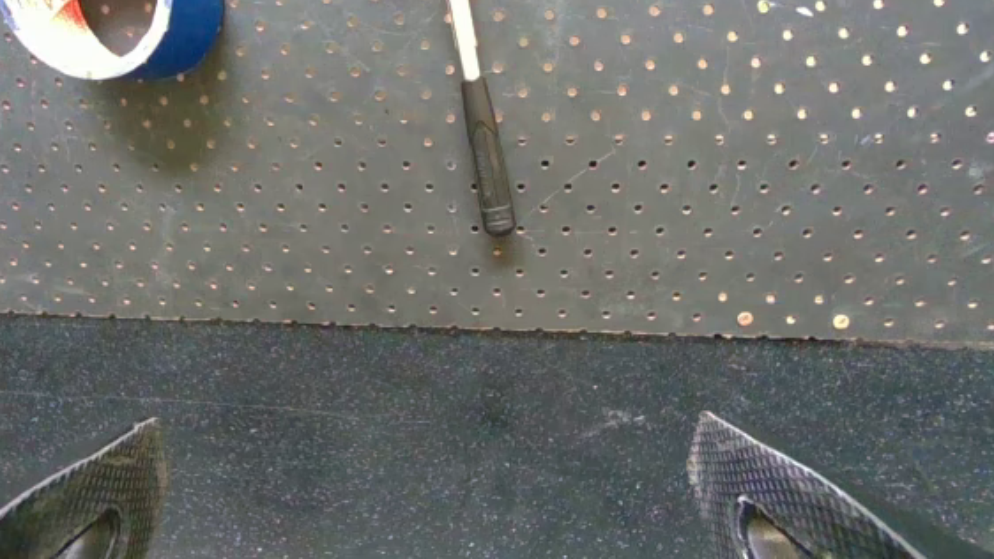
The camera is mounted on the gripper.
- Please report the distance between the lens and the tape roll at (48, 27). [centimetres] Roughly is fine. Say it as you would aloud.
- twenty-nine centimetres
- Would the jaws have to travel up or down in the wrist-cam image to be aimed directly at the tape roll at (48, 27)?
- up
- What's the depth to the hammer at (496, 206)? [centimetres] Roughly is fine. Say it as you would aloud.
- thirty-three centimetres
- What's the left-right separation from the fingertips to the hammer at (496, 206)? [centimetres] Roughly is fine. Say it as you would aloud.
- right three centimetres
